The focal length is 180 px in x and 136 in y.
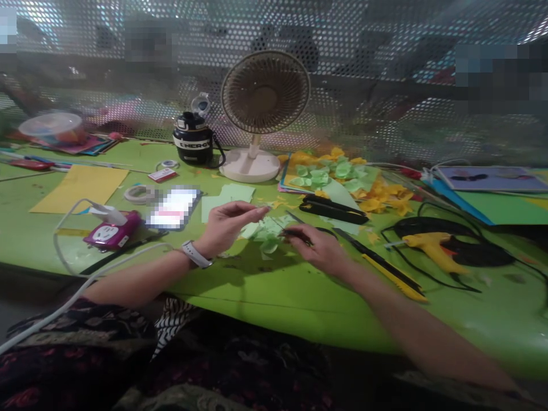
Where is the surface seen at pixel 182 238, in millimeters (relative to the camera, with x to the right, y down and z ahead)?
(-191, 91, 340)

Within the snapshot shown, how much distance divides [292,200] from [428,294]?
1.101 ft

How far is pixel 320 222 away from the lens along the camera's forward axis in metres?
0.451

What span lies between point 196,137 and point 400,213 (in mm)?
606

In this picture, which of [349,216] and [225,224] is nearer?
[225,224]

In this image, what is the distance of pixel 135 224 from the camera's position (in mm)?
319

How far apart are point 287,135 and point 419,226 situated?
20.86 inches

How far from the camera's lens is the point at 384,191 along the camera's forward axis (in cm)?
57.2

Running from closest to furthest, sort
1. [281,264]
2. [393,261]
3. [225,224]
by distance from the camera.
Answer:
[225,224] → [281,264] → [393,261]

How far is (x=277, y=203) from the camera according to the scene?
474 mm

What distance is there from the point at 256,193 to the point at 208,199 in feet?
0.434

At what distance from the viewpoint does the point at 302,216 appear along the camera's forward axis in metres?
0.460

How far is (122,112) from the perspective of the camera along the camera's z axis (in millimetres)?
664

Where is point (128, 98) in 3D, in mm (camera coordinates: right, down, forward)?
(-697, -690, 737)

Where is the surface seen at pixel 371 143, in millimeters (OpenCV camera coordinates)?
(360, -314, 783)

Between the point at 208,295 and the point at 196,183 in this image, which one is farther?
the point at 196,183

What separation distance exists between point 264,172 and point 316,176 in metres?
0.148

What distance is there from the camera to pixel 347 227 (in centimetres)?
45.9

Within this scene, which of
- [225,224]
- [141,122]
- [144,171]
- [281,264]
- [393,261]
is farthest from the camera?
[141,122]

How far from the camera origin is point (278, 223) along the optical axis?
0.419 meters

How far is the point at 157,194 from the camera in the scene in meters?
0.409

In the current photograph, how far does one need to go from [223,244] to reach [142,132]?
724 mm

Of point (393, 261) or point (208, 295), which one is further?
point (393, 261)
